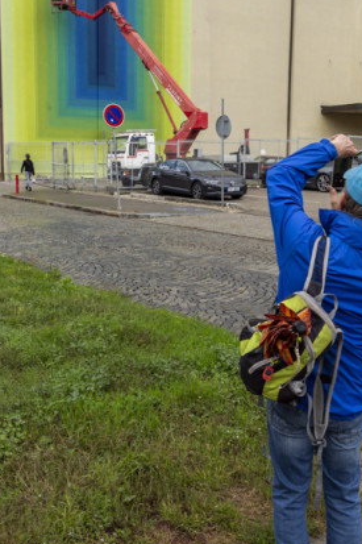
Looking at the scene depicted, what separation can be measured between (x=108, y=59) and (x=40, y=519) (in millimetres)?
32367

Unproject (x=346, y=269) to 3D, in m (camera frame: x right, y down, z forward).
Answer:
(0.60, -0.01, 2.38)

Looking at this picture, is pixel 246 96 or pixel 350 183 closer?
pixel 350 183

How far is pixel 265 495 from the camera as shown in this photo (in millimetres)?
3415

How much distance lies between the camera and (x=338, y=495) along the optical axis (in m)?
2.59

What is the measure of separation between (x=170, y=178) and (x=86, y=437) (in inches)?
840

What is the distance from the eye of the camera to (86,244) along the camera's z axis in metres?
12.4

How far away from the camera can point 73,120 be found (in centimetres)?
3276

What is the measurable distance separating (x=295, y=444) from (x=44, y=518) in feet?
4.39

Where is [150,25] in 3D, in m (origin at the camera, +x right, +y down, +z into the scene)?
(-1.61, -13.11, 34.68)

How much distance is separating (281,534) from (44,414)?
2010mm

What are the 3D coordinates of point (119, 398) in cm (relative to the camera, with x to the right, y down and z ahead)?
(-41, 83, 436)

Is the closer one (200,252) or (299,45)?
(200,252)

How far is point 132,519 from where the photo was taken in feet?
10.3

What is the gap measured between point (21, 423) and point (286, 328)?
228 centimetres

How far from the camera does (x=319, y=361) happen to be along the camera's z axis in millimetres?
2416

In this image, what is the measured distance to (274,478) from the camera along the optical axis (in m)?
2.63

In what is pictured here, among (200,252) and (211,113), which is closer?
(200,252)

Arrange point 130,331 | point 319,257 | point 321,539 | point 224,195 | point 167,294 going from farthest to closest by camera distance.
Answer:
1. point 224,195
2. point 167,294
3. point 130,331
4. point 321,539
5. point 319,257

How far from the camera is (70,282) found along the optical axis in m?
8.24

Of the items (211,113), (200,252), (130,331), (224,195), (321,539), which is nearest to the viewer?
(321,539)

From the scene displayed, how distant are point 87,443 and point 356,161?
7.10 feet

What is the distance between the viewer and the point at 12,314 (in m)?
6.58
